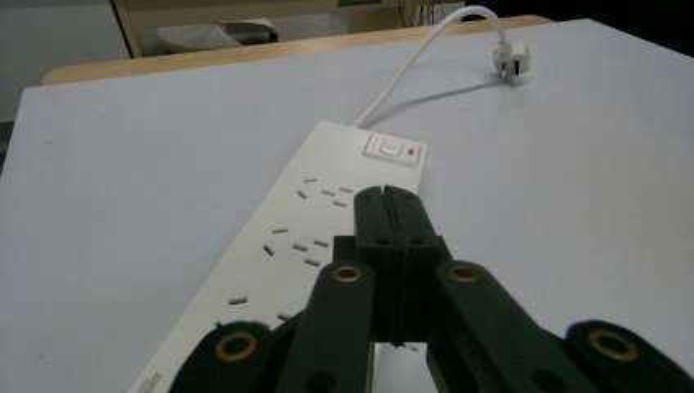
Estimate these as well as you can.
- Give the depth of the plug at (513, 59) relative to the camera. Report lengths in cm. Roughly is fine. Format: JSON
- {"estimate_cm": 38}
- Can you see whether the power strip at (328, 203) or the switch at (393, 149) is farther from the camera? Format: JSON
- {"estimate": "switch"}
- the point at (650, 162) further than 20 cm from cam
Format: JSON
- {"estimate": true}
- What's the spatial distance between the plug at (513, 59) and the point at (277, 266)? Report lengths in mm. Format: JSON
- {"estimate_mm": 350}
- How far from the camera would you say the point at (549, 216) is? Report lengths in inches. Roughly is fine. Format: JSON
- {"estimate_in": 10}
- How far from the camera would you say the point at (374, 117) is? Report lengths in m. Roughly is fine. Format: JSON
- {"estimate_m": 0.33}
